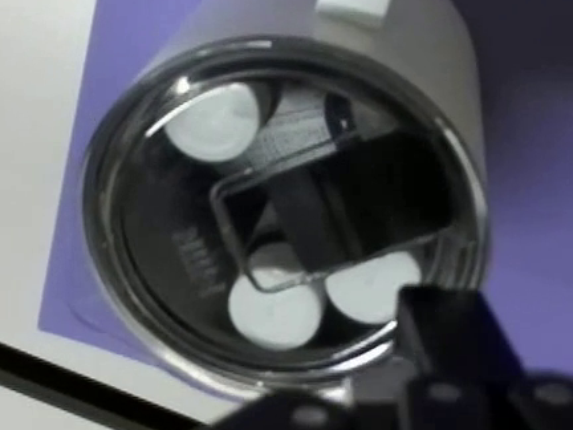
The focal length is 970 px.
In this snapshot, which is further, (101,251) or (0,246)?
(0,246)

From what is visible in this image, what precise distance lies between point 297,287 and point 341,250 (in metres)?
0.015

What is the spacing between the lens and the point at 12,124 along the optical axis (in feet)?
1.019

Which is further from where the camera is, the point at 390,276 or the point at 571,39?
the point at 571,39

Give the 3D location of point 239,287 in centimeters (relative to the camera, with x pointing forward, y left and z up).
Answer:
(21.4, 1.0, -1.6)

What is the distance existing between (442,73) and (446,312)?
69 millimetres

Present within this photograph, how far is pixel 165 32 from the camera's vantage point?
0.946ft

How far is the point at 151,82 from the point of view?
191mm

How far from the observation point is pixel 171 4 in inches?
11.19

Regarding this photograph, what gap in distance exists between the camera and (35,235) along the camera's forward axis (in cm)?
32.9

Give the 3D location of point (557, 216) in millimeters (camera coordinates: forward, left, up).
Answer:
(297, -82, -1)

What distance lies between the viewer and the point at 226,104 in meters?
0.195

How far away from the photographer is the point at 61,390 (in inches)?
14.45

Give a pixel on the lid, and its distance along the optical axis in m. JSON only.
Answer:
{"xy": [167, 216], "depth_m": 0.209}

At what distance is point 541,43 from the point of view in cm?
27.4

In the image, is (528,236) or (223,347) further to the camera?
(528,236)

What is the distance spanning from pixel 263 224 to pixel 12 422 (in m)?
0.207

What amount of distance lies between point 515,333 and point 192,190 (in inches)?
6.03
